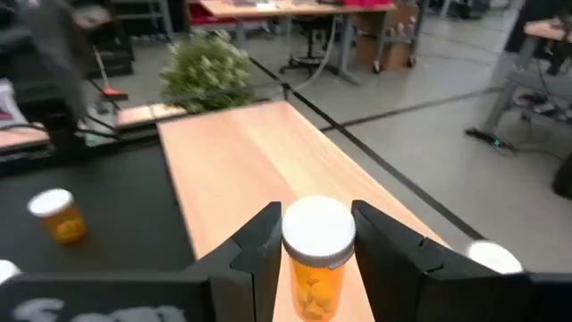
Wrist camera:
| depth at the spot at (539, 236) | 149 cm |
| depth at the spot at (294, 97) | 270 cm |
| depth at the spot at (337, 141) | 213 cm |
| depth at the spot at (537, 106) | 206 cm |
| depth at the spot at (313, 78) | 307 cm |
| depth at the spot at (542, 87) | 191 cm |
